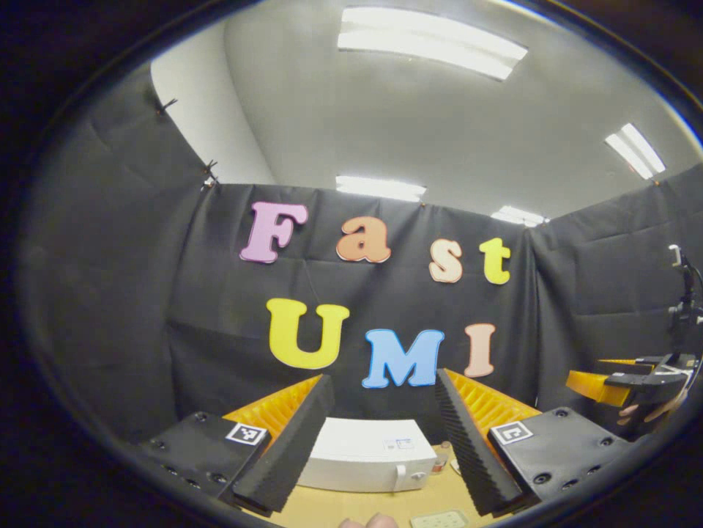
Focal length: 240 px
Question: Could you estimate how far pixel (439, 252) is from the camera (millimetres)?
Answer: 1117 mm

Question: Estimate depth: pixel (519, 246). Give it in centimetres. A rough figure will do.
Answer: 116 cm

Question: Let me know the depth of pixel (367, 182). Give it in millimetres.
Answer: 2084 mm

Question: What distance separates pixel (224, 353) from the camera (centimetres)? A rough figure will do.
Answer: 87 cm

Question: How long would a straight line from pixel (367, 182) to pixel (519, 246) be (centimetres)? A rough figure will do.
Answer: 147 cm

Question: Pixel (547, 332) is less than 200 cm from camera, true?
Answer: Yes

